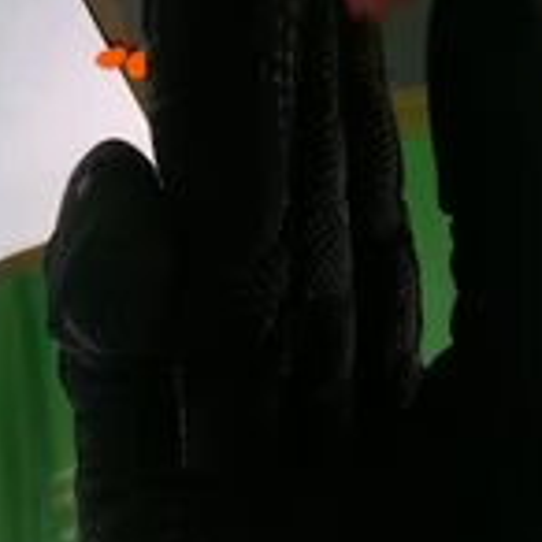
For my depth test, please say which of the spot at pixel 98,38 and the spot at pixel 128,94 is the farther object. spot at pixel 128,94
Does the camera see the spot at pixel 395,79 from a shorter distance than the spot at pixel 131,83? no
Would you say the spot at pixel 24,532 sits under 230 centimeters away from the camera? yes
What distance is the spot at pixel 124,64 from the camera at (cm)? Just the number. 18.4
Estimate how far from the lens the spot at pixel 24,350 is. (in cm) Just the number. 129.8
